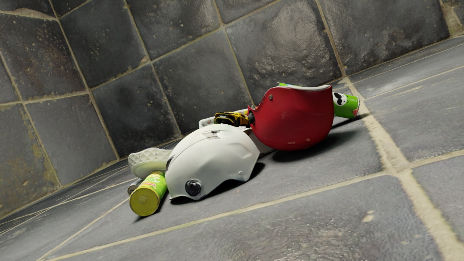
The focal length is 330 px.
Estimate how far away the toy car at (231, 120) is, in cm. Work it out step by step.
Opposite edges: (214, 117), (248, 120)
Real span across the view ≈ 9.5 cm
Apparent span = √((248 - 214)² + (120 - 117)²) = 34 px
Distance from the camera = focal length · real span / apparent span = 330 · 9.5 / 34 = 92.2 cm
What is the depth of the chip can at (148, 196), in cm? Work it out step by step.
Opposite edges: (164, 173), (130, 208)
Real span across the view ≈ 13.0 cm
Apparent span = √((164 - 130)² + (208 - 173)²) = 49 px
Distance from the camera = focal length · real span / apparent span = 330 · 13.0 / 49 = 87.6 cm
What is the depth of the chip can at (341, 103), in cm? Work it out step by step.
Opposite edges: (278, 85), (359, 101)
Real span across the view ≈ 23.9 cm
Apparent span = √((359 - 278)² + (101 - 85)²) = 83 px
Distance from the camera = focal length · real span / apparent span = 330 · 23.9 / 83 = 95.0 cm
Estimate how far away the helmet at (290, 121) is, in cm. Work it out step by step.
Opposite edges: (248, 116), (334, 116)
Real span across the view ≈ 21.8 cm
Apparent span = 334 - 248 = 86 px
Distance from the camera = focal length · real span / apparent span = 330 · 21.8 / 86 = 83.7 cm
